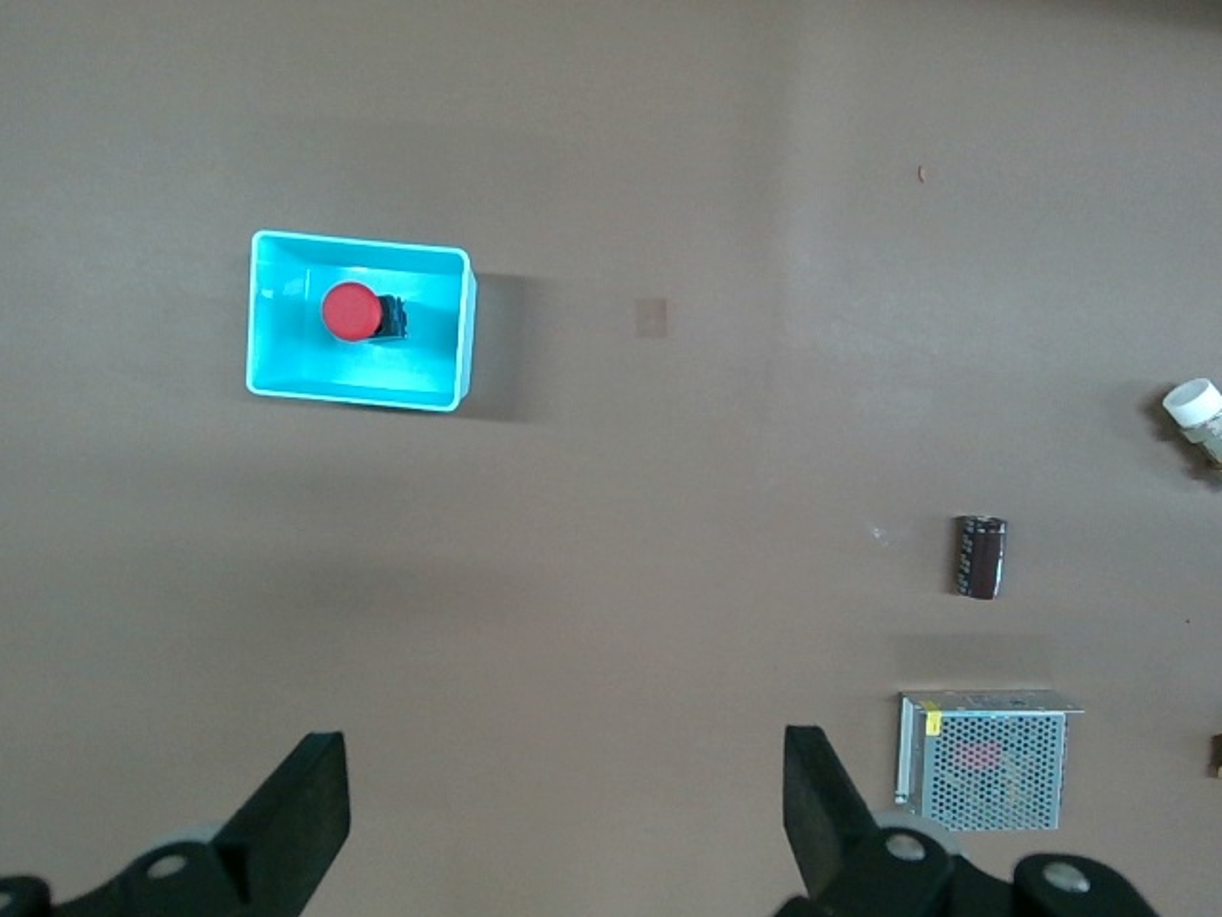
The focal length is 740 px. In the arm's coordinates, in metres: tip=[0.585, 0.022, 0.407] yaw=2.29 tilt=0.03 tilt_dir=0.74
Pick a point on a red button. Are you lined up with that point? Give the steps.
Red button: pixel (350, 306)
Going straight down, the gripper lands at: (604, 482)
Offset right in the picture ≈ -0.161 m
Offset up in the picture ≈ 0.132 m
Picture right, in the arm's axes = (cos(yaw), sin(yaw)) = (cos(2.29), sin(2.29)) = (-0.659, 0.752)
Picture up, in the arm's axes = (-sin(yaw), cos(yaw)) = (-0.752, -0.659)
Move = offset right · picture right + offset up · picture up = -0.161 · (-0.659, 0.752) + 0.132 · (-0.752, -0.659) = (0.007, -0.208) m
Target = tip + move = (0.585, 0.022) + (0.007, -0.208) = (0.592, -0.186) m
Length of the move = √(0.007² + (-0.208)²) = 0.208 m
Lined up (within 0.02 m)? 0.208 ≥ 0.02, so no
